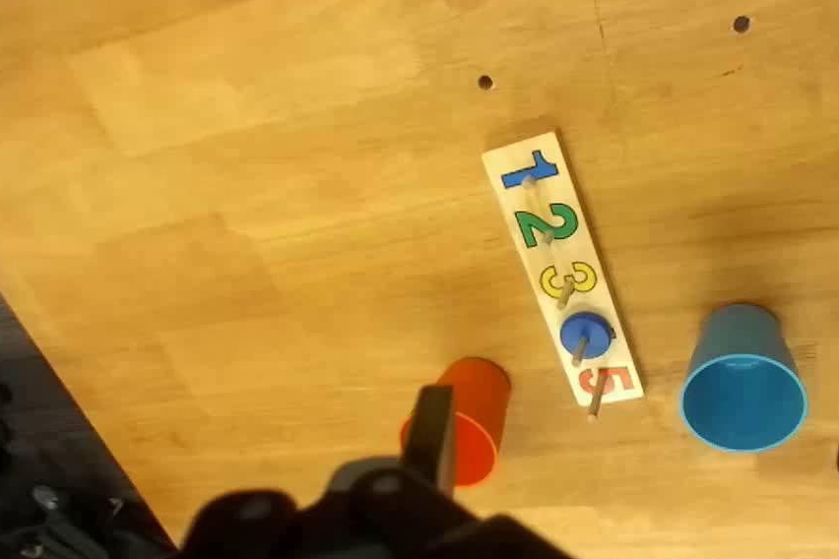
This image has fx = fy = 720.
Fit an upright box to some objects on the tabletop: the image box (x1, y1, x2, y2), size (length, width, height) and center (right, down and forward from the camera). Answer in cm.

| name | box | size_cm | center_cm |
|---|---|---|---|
| blue cup | [680, 303, 807, 453] | [8.1, 7.6, 8.3] | [21.4, 6.1, 45.8] |

